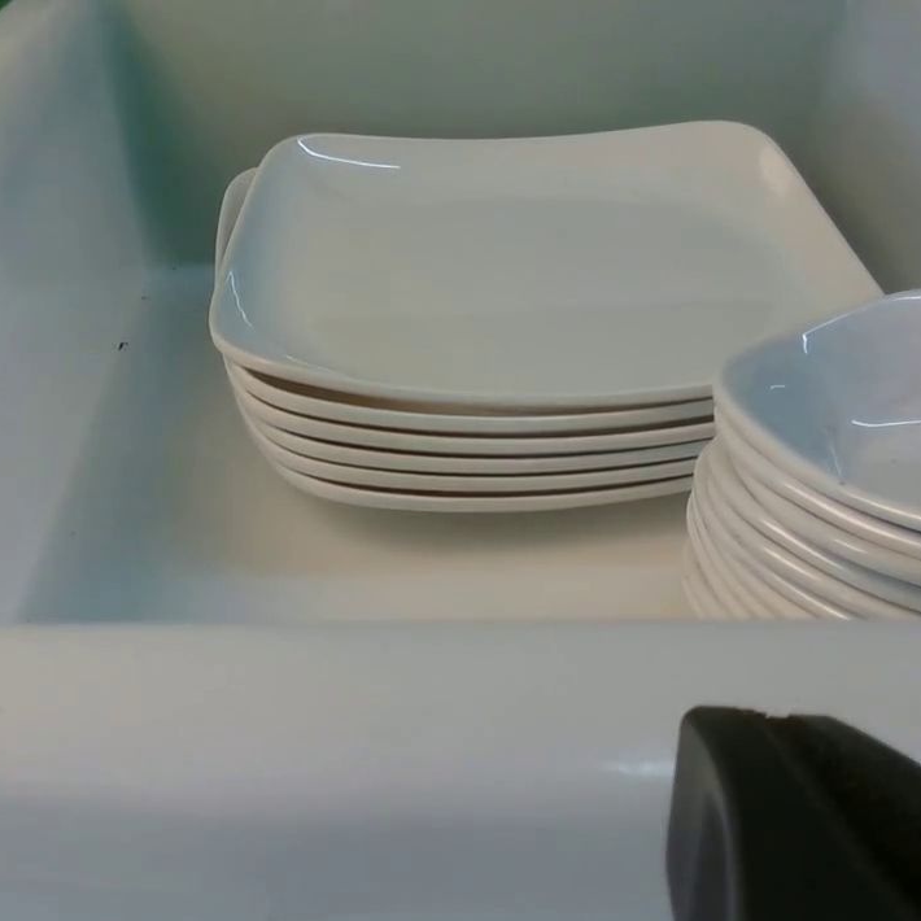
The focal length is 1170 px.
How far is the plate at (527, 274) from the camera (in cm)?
43.8
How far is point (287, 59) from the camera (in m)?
0.571
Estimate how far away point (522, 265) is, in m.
0.487
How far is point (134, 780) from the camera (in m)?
0.136
